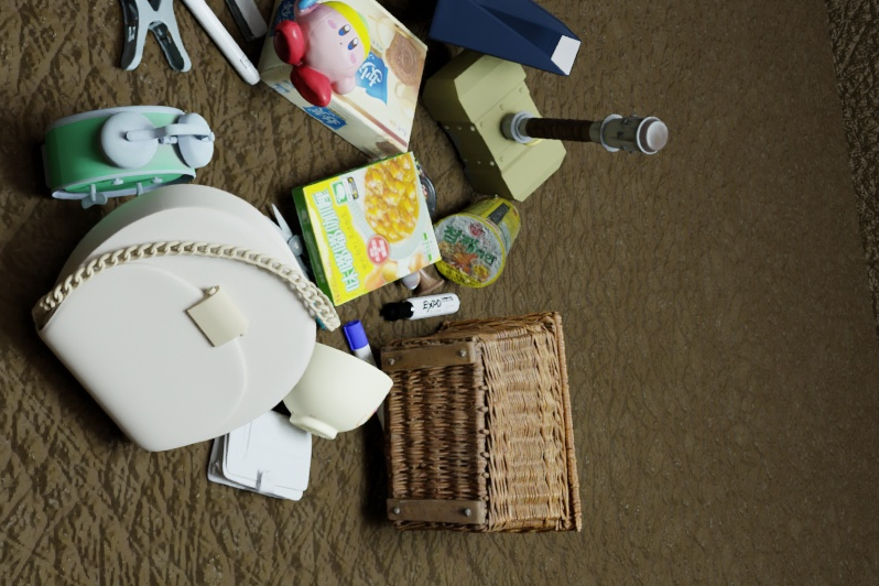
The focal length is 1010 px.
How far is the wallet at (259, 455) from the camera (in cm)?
99.6
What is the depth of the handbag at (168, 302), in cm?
86.7
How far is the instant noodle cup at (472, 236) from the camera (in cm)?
127.7
